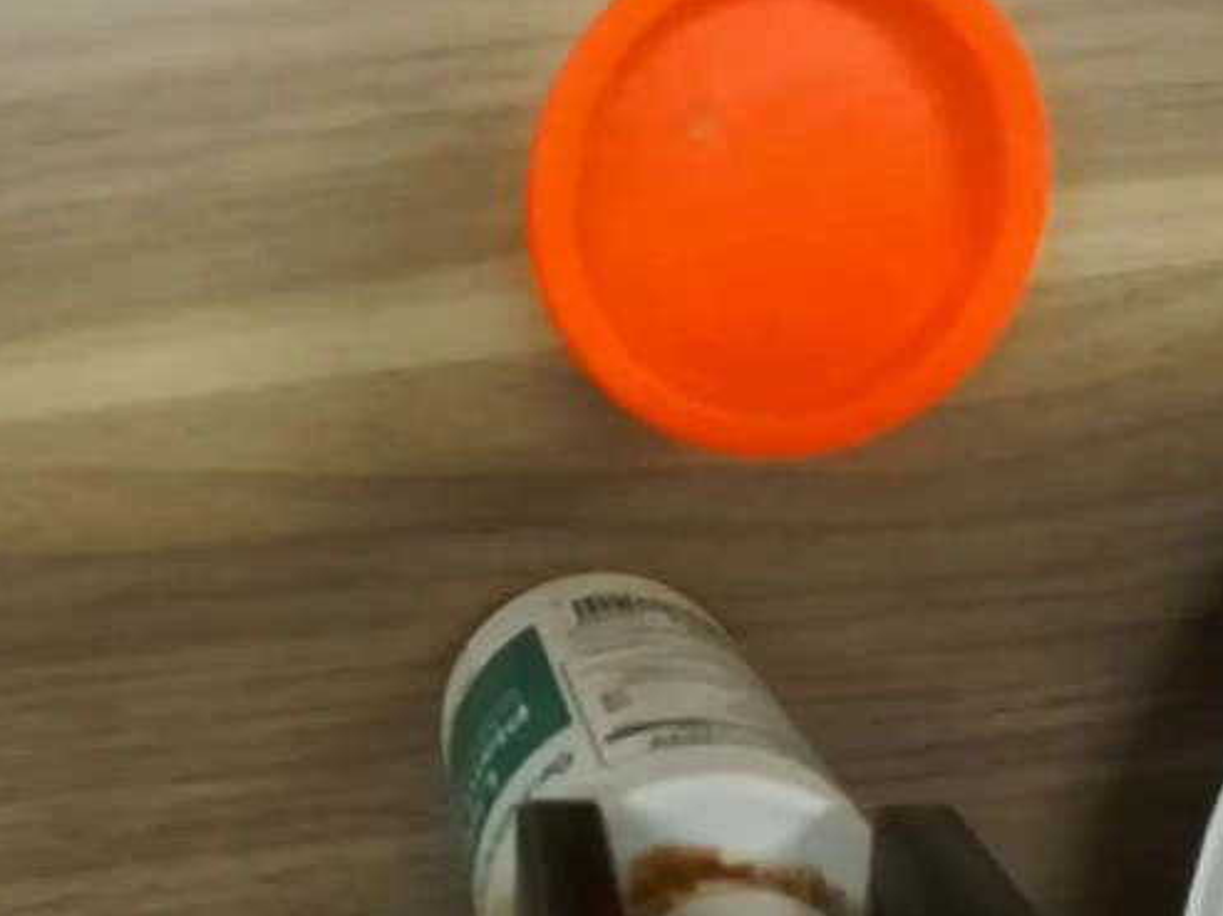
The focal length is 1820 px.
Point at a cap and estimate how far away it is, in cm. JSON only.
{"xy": [790, 152], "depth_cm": 17.8}
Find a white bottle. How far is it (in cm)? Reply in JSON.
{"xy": [613, 711], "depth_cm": 19.4}
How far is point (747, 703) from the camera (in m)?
0.201
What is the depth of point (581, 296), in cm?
17.7
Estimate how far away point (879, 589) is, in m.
0.244
